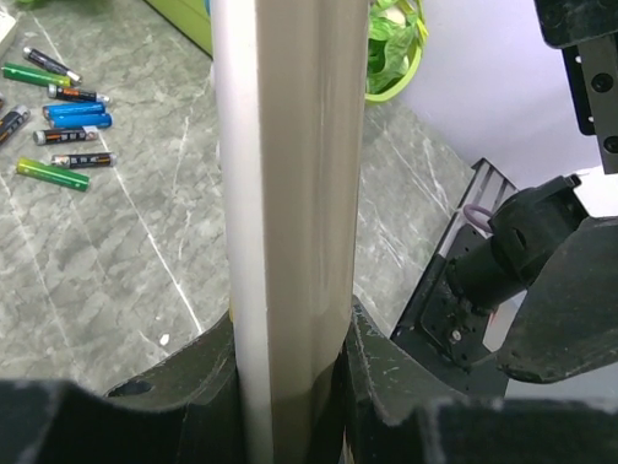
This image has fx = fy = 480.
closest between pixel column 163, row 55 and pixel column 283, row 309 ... pixel column 283, row 309
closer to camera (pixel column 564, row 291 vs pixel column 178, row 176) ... pixel column 564, row 291
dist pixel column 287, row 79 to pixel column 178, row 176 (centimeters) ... 34.7
